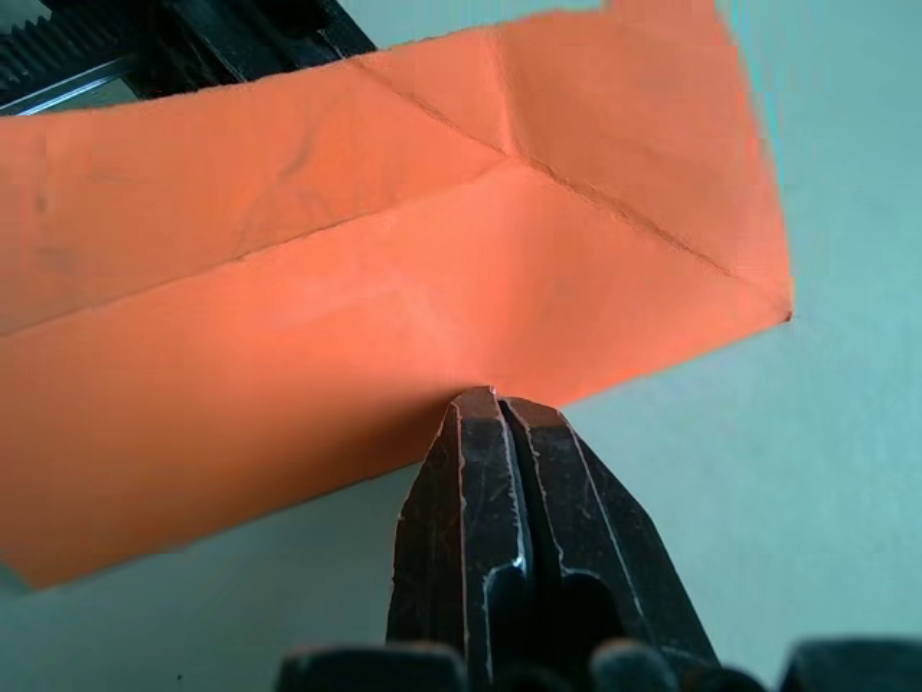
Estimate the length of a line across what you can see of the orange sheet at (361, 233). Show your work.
Actual size ≈ 6.7 cm
Endpoints: (329, 66), (406, 462)
Apparent size = √((406 - 329)² + (462 - 66)²) = 403 px
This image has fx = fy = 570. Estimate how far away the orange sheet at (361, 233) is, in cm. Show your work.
Distance = focal length × actual size / apparent size = 570 × 6.7 / 403 = 9.5 cm
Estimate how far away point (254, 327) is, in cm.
8.9
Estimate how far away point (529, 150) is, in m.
0.096
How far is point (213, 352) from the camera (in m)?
0.087
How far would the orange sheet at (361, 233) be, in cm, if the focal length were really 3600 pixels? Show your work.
Distance = focal length × actual size / apparent size = 3600 × 6.7 / 403 = 59.9 cm
